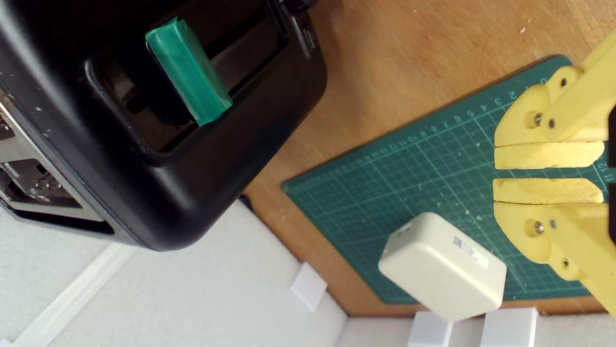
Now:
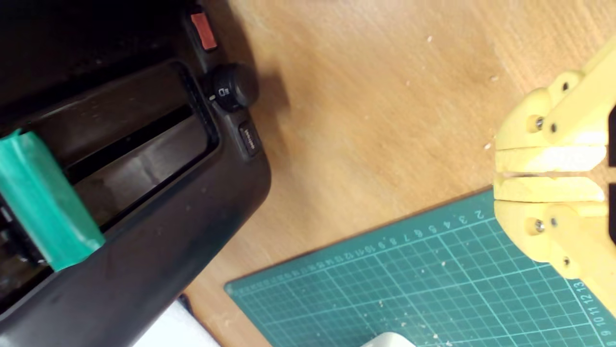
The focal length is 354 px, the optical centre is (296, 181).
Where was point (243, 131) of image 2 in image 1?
[306, 31]
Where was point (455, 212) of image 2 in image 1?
[491, 95]
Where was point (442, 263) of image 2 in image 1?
[477, 144]
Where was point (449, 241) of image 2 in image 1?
[485, 123]
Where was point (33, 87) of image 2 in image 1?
out of view
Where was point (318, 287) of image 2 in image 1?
[365, 178]
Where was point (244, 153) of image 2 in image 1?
[306, 52]
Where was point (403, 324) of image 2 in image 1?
[439, 203]
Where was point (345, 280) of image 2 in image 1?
[389, 169]
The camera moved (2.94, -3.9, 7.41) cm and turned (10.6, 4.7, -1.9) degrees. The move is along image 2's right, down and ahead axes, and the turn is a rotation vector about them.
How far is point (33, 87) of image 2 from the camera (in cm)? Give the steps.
In image 1: out of view, so can't triangulate
Depth ≈ 18.6 cm
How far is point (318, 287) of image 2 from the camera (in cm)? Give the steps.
In image 1: (365, 178)
Lens distortion: small
Without the rotation = (365, 178) rotated by (-10.6, -4.7, 1.9) degrees = (335, 246)
Parallax in y = 246 - 287 = -41 px
Pixels from centre = 246 - 181 = 65 px
Depth = (focal length × move down - pixels from centre × move ahead) / parallax = (354 × (-3.9) - 65 × 7.41) / (-41) = (-1380.6 - 481.65) / (-41) = -1862.25 / (-41) = 45.4 cm
